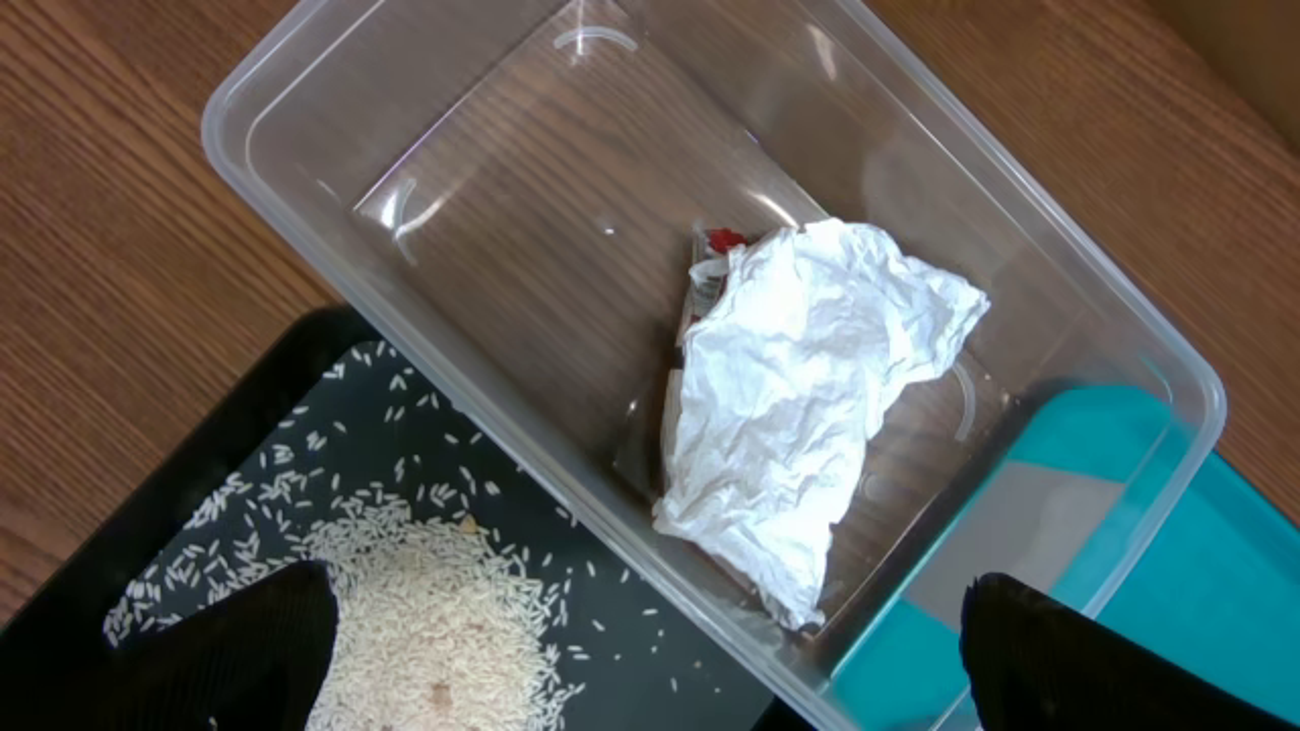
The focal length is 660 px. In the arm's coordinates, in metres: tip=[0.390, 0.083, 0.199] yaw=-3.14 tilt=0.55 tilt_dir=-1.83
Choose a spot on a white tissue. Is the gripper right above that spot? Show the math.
White tissue: pixel (841, 321)
Spot straight below the gripper: (590, 499)
Gap right in the image ~ 0.107 m
Gap up in the image ~ 0.067 m
Image right, in the arm's axes = (cos(yaw), sin(yaw)) = (cos(-3.14), sin(-3.14)) = (-1.000, -0.002)
Image up, in the arm's axes = (-sin(yaw), cos(yaw)) = (0.002, -1.000)
Move = gap right * image right + gap up * image up = 0.107 * (-1.000, -0.002) + 0.067 * (0.002, -1.000) = (-0.107, -0.067) m
Target = tip + move = (0.390, 0.083) + (-0.107, -0.067) = (0.283, 0.016) m
Distance to move = sqrt((-0.107)**2 + (-0.067)**2) = 0.126 m
Lined up (within 0.02 m)? 0.126 >= 0.02, so no
